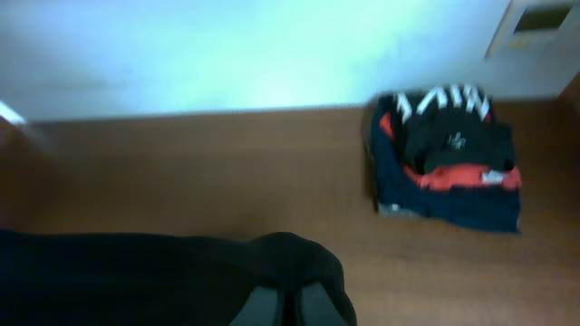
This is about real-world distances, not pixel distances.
the spot at pixel (x=536, y=176) / the spot at pixel (x=379, y=198) distance - 0.350 m
the spot at pixel (x=536, y=176) depth estimate - 0.618 m
distance the spot at pixel (x=479, y=126) to the spot at pixel (x=206, y=54) - 0.620 m
range to the spot at pixel (x=425, y=62) - 0.683 m
additional distance the spot at pixel (x=268, y=153) beyond the spot at pixel (x=479, y=126) - 0.192 m
the spot at pixel (x=379, y=198) depth estimate - 0.588 m
camera depth of the spot at pixel (x=492, y=247) - 0.550 m
